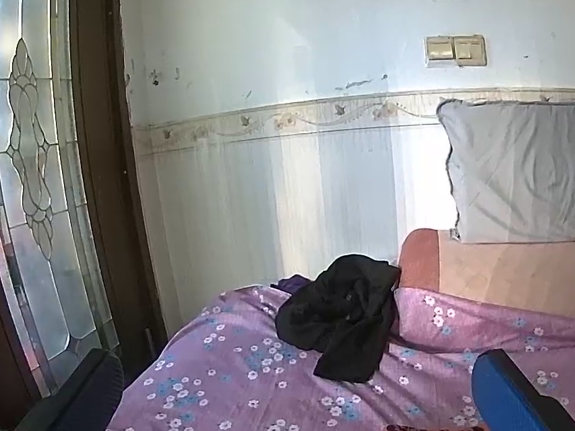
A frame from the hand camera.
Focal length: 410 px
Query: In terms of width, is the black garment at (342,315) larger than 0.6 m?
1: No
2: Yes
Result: 1
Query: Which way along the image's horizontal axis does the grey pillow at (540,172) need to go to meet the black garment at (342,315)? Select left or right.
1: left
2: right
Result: 1
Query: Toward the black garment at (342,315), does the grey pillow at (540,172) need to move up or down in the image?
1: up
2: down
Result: 2
